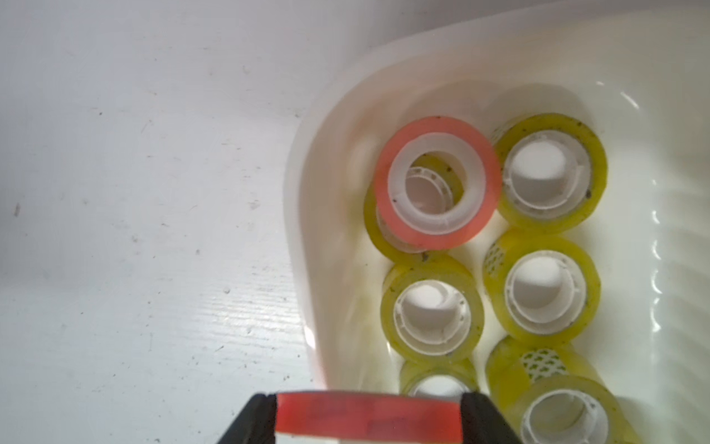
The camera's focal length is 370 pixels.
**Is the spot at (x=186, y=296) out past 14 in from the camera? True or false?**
false

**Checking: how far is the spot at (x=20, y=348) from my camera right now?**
The spot at (x=20, y=348) sits about 236 mm away.

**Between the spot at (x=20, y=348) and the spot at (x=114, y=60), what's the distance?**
About 175 mm apart.

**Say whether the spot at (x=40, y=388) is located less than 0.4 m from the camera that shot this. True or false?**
true

